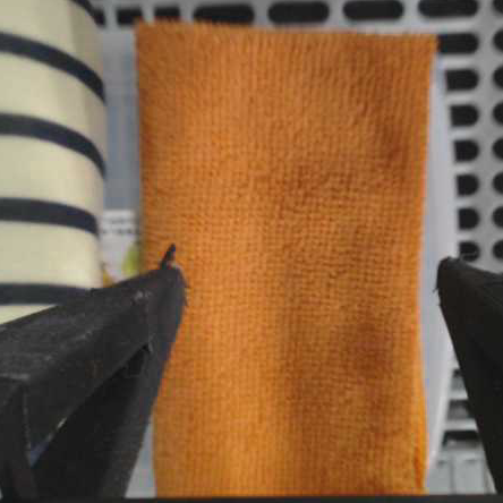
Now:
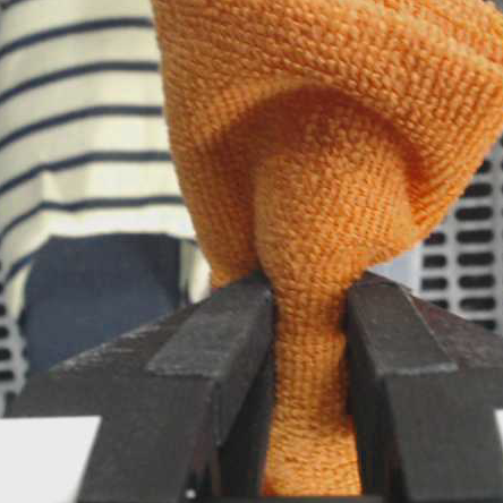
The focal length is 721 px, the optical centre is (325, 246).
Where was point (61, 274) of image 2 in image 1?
out of view
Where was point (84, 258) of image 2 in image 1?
out of view
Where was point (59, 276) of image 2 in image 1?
out of view
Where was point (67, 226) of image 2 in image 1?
out of view
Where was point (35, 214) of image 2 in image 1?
out of view
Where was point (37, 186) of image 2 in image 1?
out of view
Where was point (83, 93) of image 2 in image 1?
out of view
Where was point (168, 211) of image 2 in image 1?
out of view
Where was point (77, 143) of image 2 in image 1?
out of view
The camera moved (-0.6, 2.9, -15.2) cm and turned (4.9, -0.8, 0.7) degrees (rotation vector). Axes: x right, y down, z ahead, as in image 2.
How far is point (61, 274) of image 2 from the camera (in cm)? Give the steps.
Same point in image 1: out of view, so can't triangulate
Depth by eye: about 34.6 cm
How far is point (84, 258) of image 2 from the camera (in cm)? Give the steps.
Same point in image 1: out of view, so can't triangulate
Depth by eye: about 34.5 cm
